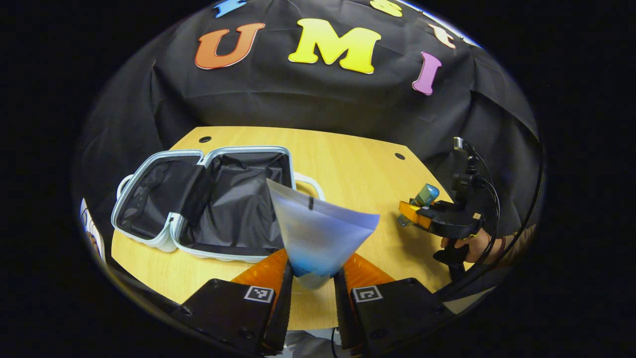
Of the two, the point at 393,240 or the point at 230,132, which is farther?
the point at 230,132

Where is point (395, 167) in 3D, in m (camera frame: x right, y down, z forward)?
(0.305, -0.063, 0.557)

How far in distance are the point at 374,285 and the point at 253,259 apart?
0.200m

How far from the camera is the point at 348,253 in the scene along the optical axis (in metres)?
0.081

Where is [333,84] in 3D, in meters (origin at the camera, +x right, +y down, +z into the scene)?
(0.068, -0.442, 0.523)

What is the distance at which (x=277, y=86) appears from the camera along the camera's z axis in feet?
1.694

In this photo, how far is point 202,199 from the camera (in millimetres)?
277

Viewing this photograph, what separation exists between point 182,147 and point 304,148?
0.506 meters

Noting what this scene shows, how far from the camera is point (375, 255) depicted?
0.918 ft

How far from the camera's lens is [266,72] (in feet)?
1.525

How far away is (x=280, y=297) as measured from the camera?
6.2 centimetres

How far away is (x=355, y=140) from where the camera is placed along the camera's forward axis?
668mm

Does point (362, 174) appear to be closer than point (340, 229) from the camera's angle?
No

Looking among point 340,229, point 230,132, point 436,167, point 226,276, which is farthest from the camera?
point 436,167

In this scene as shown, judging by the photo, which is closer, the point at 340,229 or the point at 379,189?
the point at 340,229

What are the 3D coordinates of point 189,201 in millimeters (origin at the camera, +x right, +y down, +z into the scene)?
(-244, 42, 233)

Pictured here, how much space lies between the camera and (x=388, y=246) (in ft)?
0.978

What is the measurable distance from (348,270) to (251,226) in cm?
24.1

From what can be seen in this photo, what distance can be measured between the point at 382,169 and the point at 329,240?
51.5cm

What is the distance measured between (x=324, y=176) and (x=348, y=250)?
0.374m

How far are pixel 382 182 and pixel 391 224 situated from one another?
175 millimetres

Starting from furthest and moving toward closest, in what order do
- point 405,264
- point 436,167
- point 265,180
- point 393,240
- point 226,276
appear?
point 436,167 > point 265,180 > point 393,240 > point 405,264 > point 226,276

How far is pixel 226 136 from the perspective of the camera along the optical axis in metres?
0.552
